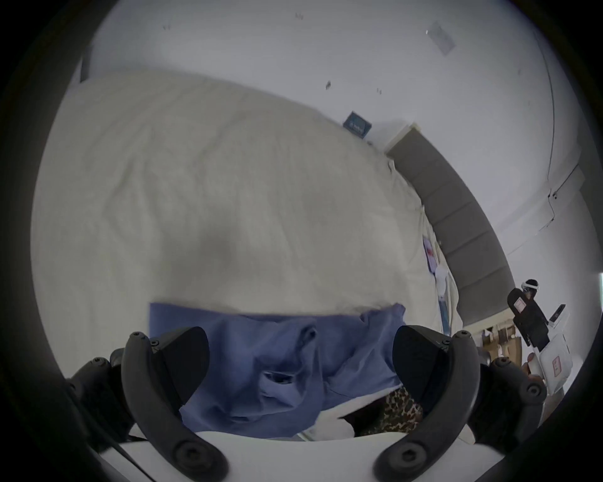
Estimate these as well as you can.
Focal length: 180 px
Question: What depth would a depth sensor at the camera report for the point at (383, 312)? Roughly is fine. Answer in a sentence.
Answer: The distance from the camera to the point at (383, 312) is 29 cm.

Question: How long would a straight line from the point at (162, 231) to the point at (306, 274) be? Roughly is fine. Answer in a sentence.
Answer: A string stretched from the point at (162, 231) to the point at (306, 274) would measure 23 cm.

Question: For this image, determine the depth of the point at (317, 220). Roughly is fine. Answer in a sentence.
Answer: Relative to the camera, the point at (317, 220) sits at a depth of 37 cm.

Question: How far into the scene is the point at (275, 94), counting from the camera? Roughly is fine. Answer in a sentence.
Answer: The point at (275, 94) lies at roughly 74 cm from the camera.

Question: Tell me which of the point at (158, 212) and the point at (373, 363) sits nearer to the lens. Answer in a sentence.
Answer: In the depth comparison of the point at (158, 212) and the point at (373, 363), the closer one is the point at (158, 212).

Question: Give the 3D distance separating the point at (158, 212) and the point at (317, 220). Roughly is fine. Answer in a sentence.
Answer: A straight line from the point at (158, 212) to the point at (317, 220) would be 29 cm long.

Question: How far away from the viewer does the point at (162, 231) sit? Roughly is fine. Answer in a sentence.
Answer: Looking through the camera, the point at (162, 231) is about 20 cm away.

